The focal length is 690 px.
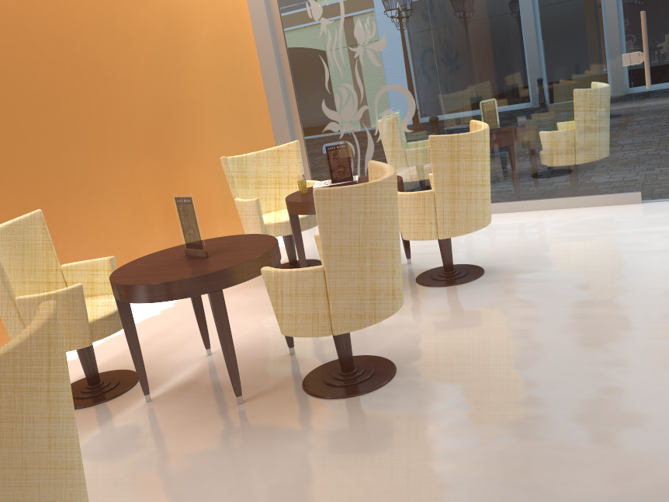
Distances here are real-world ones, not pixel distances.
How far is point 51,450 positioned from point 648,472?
184cm

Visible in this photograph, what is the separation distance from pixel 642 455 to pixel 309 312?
1.42 metres

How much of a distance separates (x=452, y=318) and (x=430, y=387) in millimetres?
870

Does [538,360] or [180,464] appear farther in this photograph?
[538,360]

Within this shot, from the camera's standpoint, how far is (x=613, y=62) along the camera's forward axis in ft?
18.2

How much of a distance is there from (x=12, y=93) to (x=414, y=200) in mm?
2723

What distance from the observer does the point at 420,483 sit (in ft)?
8.05

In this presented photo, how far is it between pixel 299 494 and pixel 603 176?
4390 millimetres

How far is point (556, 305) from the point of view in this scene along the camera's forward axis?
12.7 ft

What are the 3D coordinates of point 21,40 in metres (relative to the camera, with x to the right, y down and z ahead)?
(-2.09, -1.41, 4.64)

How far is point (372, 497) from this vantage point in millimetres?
2427

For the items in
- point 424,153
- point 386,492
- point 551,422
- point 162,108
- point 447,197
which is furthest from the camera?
point 424,153

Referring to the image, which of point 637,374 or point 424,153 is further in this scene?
point 424,153

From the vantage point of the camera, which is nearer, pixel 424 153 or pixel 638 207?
pixel 638 207

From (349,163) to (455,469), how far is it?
2.89 meters

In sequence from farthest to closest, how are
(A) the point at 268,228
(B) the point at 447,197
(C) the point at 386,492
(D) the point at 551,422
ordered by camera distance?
1. (A) the point at 268,228
2. (B) the point at 447,197
3. (D) the point at 551,422
4. (C) the point at 386,492

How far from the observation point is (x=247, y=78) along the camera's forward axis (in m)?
6.83

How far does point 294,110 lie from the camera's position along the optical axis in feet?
23.2

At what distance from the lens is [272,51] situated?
6.90 metres

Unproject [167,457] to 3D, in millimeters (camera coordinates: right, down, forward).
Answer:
(-720, 887, 2999)

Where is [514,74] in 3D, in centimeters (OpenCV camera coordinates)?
(157, -154, 595)

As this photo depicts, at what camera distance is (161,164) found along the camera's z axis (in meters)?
5.73

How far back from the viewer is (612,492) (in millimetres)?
2205
